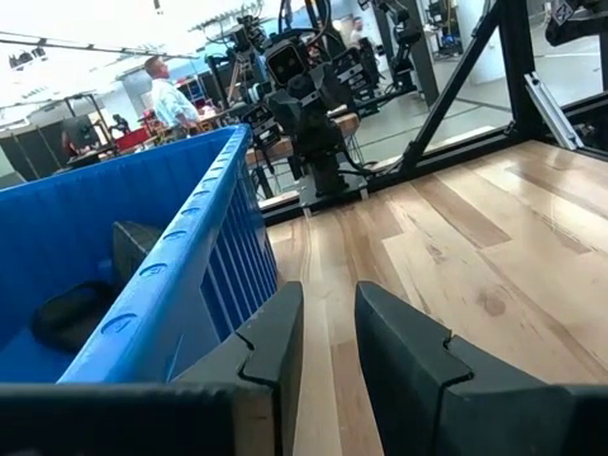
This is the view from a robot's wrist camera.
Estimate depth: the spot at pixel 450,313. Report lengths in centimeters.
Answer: 37.4 centimeters.
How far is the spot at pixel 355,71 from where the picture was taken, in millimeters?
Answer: 562 millimeters.
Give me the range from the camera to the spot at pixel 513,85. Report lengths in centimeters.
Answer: 66.3 centimeters.
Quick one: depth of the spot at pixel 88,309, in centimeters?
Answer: 55.2 centimeters.
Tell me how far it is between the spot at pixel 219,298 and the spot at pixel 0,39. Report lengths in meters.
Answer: 6.062 meters.
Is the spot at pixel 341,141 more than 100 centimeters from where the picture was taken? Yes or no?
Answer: No.
